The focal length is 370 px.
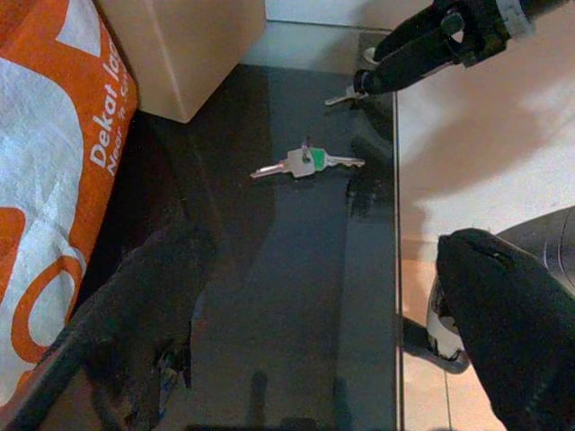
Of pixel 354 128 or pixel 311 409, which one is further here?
pixel 354 128

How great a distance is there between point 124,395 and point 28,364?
0.595 feet

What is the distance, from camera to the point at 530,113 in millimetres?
487

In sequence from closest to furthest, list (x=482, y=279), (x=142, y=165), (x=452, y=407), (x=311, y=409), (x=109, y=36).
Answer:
(x=482, y=279)
(x=311, y=409)
(x=109, y=36)
(x=142, y=165)
(x=452, y=407)

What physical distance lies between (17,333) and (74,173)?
0.09 meters

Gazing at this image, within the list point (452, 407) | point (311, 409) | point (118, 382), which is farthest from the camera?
point (452, 407)

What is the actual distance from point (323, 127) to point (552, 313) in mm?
290

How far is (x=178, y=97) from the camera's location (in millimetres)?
313

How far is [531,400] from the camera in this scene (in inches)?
2.52

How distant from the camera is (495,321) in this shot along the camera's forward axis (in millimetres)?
75

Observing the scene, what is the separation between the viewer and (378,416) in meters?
0.22

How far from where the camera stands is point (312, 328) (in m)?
0.24

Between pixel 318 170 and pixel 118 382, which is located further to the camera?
pixel 318 170

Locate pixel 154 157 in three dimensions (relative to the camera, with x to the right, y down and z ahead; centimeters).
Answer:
(-11.8, -5.0, 31.8)

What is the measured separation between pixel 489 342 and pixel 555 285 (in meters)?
0.02

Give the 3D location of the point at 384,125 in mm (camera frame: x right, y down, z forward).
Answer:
(87, -84, 339)

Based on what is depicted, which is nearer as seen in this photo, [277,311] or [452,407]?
[277,311]

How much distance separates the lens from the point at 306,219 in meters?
0.29

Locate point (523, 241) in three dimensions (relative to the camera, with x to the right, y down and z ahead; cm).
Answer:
(23.0, 2.6, 36.0)

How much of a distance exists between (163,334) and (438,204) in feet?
2.35

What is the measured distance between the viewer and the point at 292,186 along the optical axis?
30.2 centimetres

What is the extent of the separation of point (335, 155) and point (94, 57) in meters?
0.19

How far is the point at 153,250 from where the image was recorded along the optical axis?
78 mm
